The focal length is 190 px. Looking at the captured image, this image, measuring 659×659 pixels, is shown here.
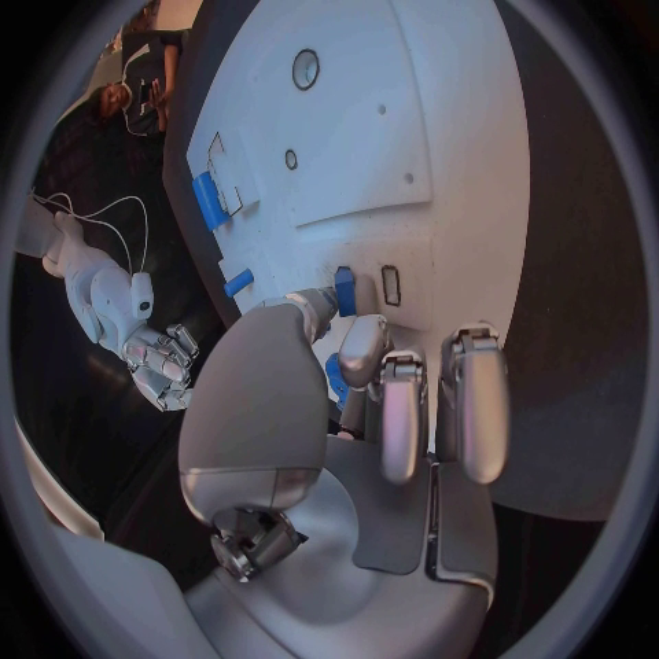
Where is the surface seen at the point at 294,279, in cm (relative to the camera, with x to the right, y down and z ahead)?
(-4.2, -4.3, 19.6)

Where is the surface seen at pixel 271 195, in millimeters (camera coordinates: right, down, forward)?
(-58, -100, 152)

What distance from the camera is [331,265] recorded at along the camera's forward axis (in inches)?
6.04

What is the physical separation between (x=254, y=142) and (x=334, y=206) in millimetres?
98

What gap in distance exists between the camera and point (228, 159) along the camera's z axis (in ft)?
0.44

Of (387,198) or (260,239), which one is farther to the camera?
(260,239)

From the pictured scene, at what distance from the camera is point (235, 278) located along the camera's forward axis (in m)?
0.21

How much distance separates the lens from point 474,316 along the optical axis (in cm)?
10.5

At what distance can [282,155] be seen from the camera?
0.392 ft

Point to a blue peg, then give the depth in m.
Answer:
(346, 293), 0.139 m

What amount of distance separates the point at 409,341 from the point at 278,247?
0.15 m

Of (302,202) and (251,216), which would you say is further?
(251,216)

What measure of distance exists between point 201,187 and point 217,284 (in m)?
0.27

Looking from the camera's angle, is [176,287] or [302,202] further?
[176,287]

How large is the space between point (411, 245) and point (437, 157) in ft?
0.15

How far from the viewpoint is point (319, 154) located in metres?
0.10

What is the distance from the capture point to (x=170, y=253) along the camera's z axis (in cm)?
57.8

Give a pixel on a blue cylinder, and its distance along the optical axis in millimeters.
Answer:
(209, 199), 177 millimeters

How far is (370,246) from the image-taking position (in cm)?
12.3
